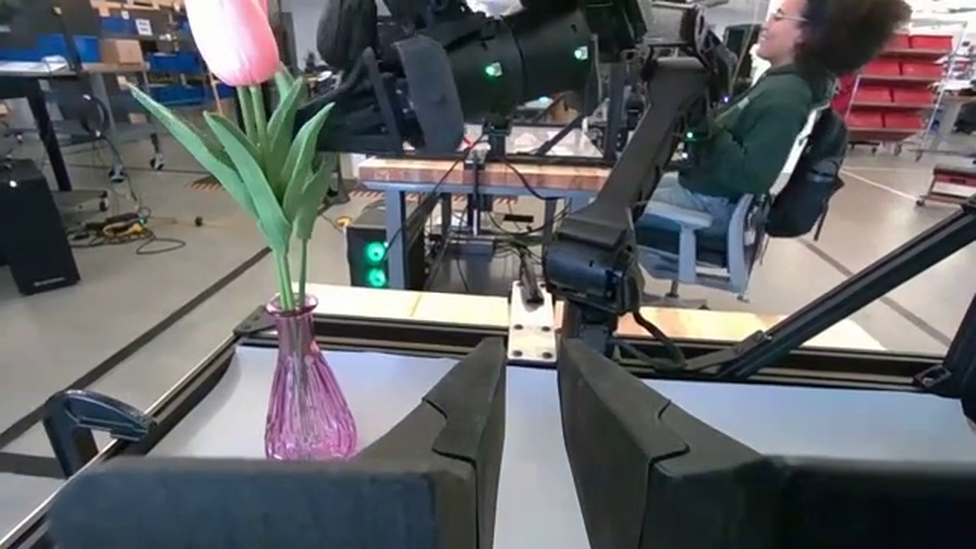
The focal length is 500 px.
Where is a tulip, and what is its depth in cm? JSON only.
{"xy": [232, 48], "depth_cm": 20.8}
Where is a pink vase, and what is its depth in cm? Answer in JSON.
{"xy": [310, 427], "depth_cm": 35.4}
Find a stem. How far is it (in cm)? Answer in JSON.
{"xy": [241, 90], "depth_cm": 22.8}
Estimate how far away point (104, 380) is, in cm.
191.0
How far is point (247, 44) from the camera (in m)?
0.21
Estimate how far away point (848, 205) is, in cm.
423.1
